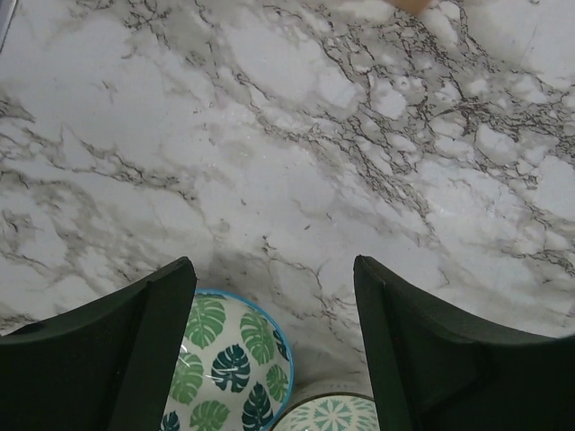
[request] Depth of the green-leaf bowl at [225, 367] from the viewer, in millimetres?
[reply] 293 mm
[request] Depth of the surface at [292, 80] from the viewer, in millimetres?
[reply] 273 mm
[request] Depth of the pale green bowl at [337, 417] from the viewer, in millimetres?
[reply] 302 mm
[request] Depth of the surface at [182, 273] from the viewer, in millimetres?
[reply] 132 mm
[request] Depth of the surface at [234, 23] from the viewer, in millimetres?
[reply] 267 mm
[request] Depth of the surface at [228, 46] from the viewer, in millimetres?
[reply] 269 mm
